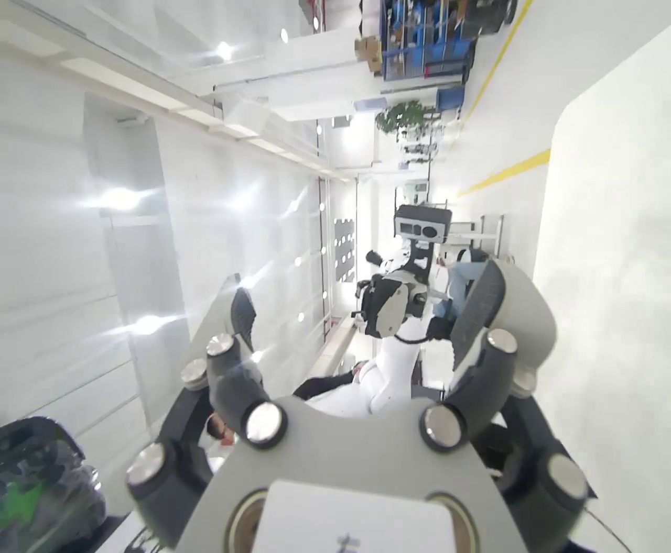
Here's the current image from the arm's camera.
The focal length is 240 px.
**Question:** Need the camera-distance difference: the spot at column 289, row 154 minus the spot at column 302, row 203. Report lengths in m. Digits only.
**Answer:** -1.1

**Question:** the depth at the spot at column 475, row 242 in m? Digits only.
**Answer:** 3.6

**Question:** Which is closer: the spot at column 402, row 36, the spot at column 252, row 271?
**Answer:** spot at column 402, row 36

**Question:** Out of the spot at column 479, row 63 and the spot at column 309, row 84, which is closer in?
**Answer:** spot at column 479, row 63

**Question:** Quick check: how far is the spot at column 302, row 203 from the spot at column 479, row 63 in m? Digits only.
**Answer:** 5.3

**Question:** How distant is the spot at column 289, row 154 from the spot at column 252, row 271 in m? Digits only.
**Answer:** 3.2

